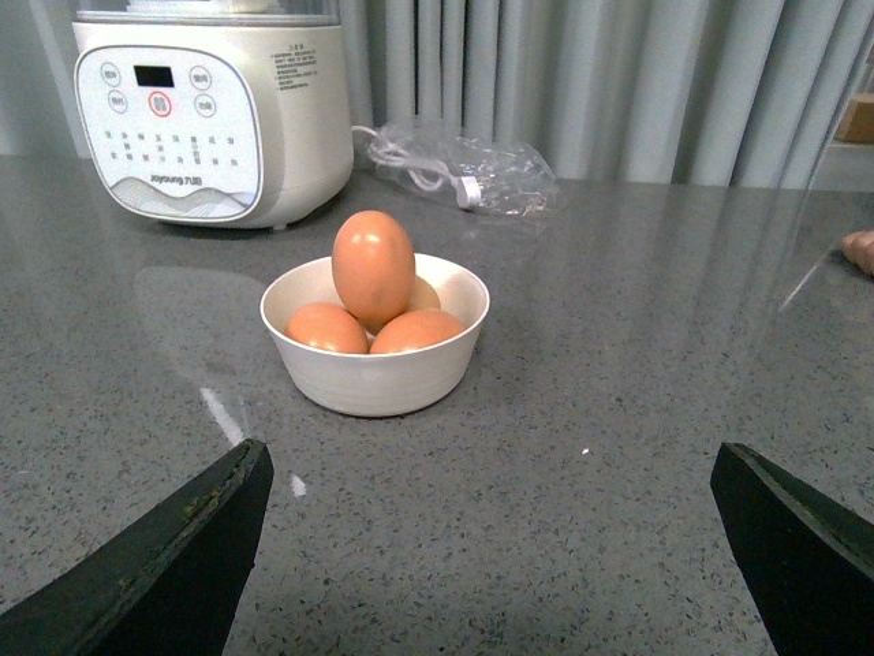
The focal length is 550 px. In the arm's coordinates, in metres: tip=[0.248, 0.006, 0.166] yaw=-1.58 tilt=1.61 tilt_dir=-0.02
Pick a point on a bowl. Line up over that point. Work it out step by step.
Bowl: at (376, 383)
Going straight down, the gripper lands: below the picture
Error right in the picture ≈ -0.037 m
Error up in the picture ≈ 0.134 m
Picture right, in the arm's axes = (cos(yaw), sin(yaw)) = (cos(-1.58), sin(-1.58)) = (-0.009, -1.000)
Picture up, in the arm's axes = (-sin(yaw), cos(yaw)) = (1.000, -0.009)
Move = error right × picture right + error up × picture up = -0.037 × (-0.009, -1.000) + 0.134 × (1.000, -0.009) = (0.134, 0.036) m
Target = tip + move = (0.248, 0.006) + (0.134, 0.036) = (0.382, 0.042) m
Length of the move = √(0.134² + 0.036²) = 0.139 m
Lined up already (within 0.02 m)? 0.139 ≥ 0.02, so no
